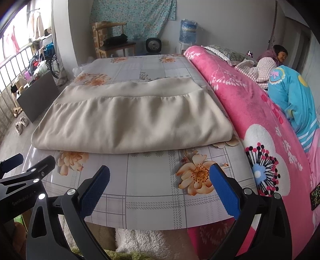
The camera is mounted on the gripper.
Prompt: What depth would a depth sensor at the camera report for point (188, 228), in centimetres? A rough figure will do. Digits only.
Response: 16

Prompt: Taking point (263, 134) as the closer one, how much farther is the pink floral blanket @ (250, 112), in centimetres? A rough figure will do. Digits only.
Response: 5

Prompt: i need the depth for point (237, 86)
(Unit: centimetres) A rough figure will do. Digits only.
Response: 37

Prompt: Determine whether point (226, 56) or point (226, 87) is closer to the camera.
Response: point (226, 87)

